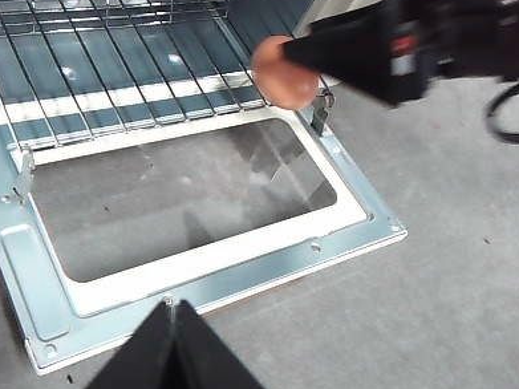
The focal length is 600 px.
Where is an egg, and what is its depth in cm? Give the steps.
Pixel: (287, 84)
Edges: (259, 42), (306, 103)
Size in pixels = sqrt((306 - 259)^2 + (103 - 42)^2) = 77 px
Actual size: about 5.3 cm
Depth = focal length * actual size / size in pixels = 600 * 5.3 / 77 = 41.3 cm
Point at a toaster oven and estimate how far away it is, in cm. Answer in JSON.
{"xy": [80, 8], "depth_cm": 51.9}
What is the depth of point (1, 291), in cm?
37.2
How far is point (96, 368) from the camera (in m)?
0.363
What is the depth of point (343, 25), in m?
0.375
